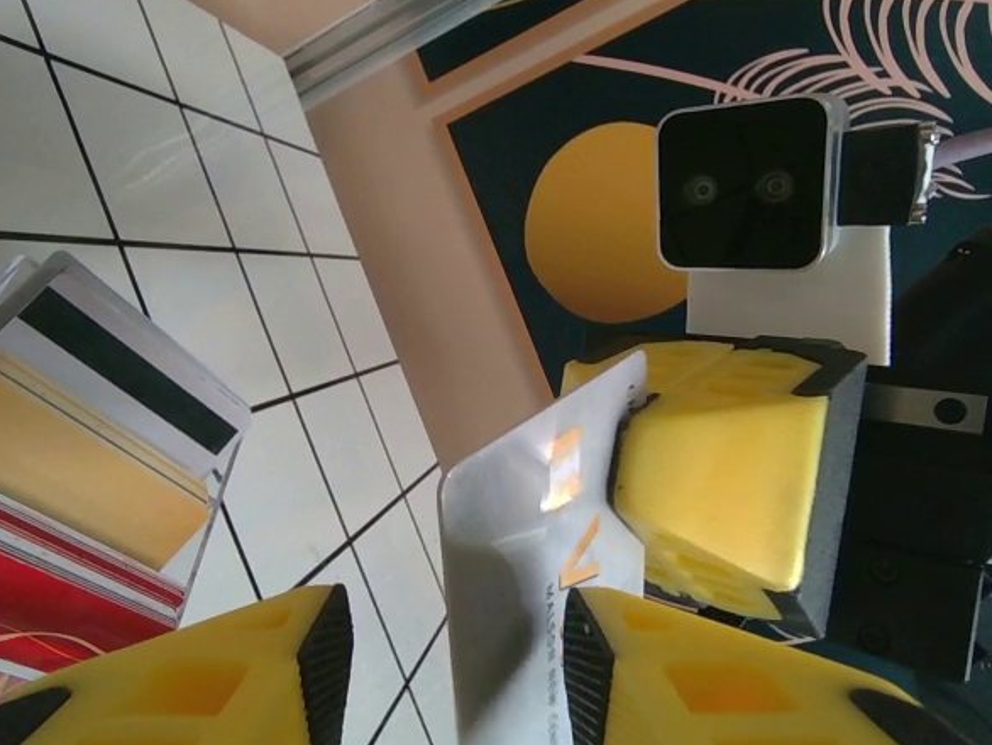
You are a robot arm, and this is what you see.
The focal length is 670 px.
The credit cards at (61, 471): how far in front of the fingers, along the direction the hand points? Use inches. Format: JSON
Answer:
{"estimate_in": 3.7}
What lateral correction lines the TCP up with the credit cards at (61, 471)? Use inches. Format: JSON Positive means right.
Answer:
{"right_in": -4.5}
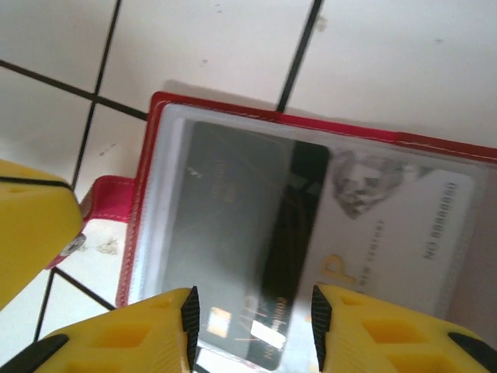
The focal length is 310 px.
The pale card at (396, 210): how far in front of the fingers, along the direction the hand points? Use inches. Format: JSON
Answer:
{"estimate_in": 0.8}
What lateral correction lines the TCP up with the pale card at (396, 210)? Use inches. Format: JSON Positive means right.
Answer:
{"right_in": 1.9}
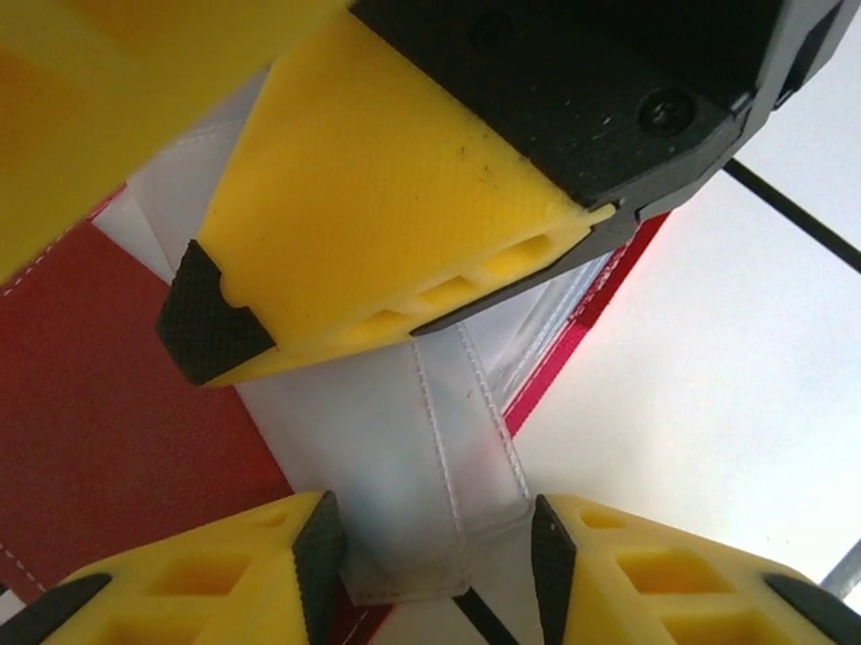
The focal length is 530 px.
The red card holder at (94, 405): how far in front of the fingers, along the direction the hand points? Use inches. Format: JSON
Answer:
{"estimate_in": 0.8}
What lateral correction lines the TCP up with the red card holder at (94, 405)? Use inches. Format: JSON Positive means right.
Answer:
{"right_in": -2.8}
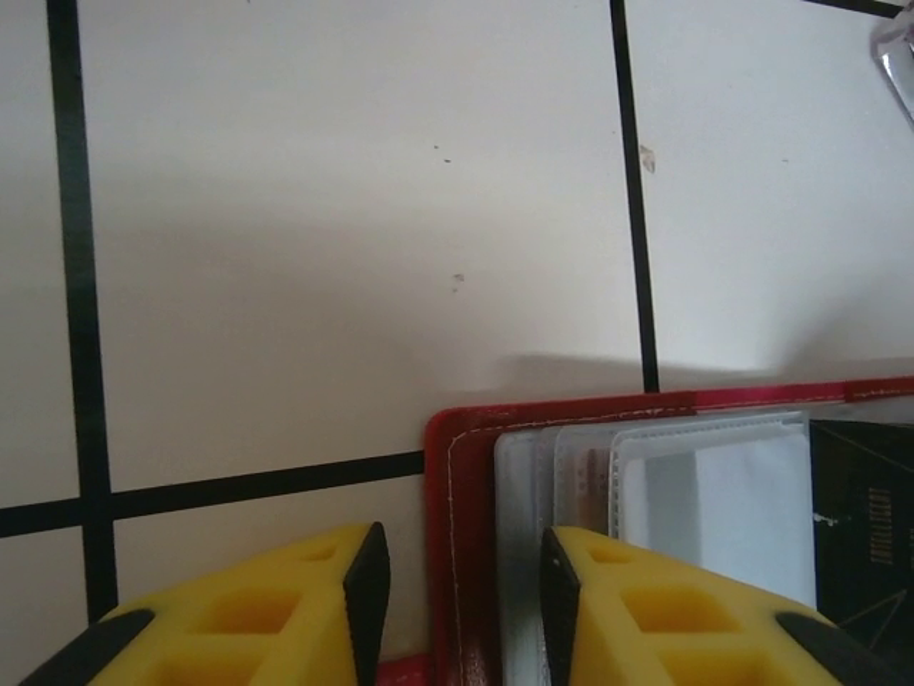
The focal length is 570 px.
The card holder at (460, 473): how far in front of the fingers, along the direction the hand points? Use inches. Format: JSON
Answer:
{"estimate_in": 0.3}
